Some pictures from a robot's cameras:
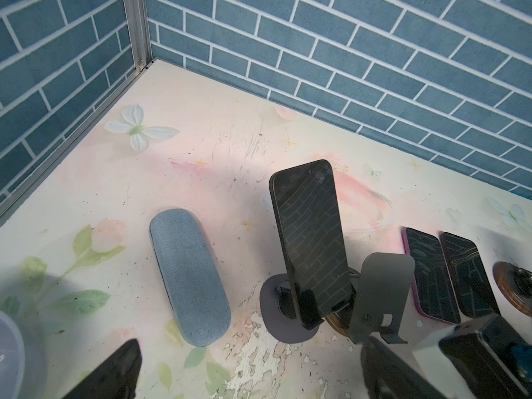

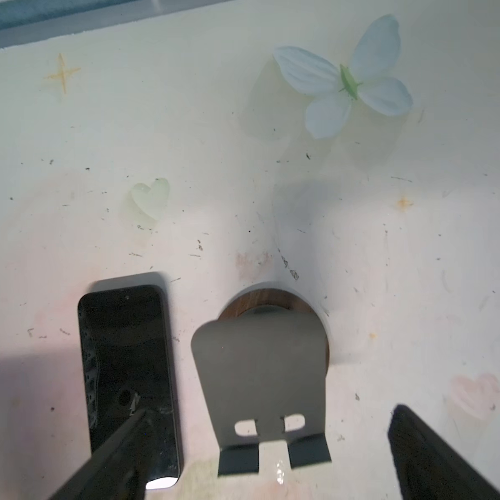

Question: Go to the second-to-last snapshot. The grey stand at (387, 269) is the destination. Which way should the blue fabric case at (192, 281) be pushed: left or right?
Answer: right

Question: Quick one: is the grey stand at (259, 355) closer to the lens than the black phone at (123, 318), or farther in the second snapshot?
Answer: closer

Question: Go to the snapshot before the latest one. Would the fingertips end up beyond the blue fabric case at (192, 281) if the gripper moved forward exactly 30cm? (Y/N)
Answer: Y

